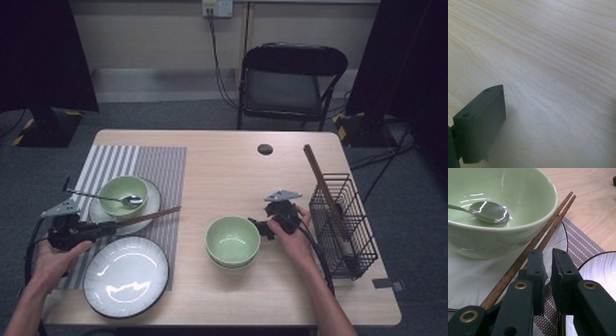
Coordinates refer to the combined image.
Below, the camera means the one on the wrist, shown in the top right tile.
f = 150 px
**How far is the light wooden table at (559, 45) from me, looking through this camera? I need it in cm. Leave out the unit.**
13.0

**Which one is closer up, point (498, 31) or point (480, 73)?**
point (480, 73)

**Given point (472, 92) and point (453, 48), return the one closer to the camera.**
point (472, 92)

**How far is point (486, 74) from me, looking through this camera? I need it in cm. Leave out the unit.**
12.3

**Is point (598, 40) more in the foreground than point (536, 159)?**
no

